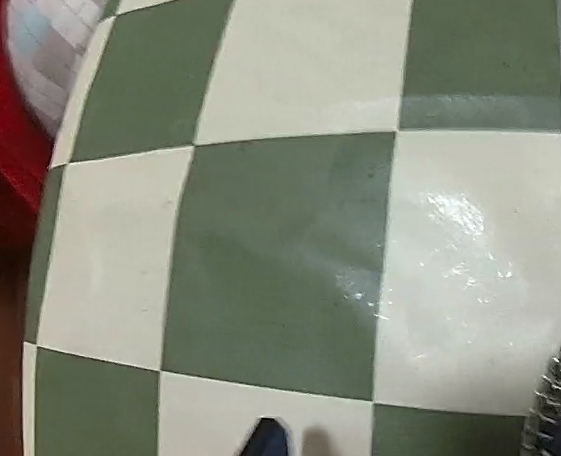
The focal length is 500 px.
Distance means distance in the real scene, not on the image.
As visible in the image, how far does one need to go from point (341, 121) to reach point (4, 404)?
39.33 inches

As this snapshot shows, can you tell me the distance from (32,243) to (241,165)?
0.516 metres

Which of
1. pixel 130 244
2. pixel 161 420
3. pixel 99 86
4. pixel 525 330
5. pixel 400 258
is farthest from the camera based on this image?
pixel 99 86

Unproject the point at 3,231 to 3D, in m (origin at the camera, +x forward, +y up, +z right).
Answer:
(0.556, 0.008, -0.355)

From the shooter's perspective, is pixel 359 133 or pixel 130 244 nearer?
pixel 359 133

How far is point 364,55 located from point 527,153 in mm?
64

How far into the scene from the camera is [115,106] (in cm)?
20.6

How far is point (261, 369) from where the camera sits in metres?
0.143

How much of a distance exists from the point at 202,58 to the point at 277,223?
82 mm

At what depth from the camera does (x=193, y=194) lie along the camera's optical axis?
0.563 ft

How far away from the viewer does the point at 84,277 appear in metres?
0.188

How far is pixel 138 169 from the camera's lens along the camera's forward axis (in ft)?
0.617

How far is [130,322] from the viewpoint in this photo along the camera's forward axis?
17.1cm

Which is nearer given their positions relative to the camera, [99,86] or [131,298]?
[131,298]

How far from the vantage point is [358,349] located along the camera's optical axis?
0.132 meters

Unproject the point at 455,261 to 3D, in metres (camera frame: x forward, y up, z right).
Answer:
(0.126, -0.009, 0.046)

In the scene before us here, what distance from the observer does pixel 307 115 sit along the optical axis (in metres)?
0.159

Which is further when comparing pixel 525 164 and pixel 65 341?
pixel 65 341

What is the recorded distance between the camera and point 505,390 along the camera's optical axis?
11.1 cm

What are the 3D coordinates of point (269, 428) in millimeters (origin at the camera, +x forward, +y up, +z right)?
(105, -44, -4)

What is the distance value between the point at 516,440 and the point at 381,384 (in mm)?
39

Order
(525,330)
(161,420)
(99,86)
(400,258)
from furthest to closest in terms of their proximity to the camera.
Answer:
(99,86), (161,420), (400,258), (525,330)

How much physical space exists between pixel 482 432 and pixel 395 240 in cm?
5.8
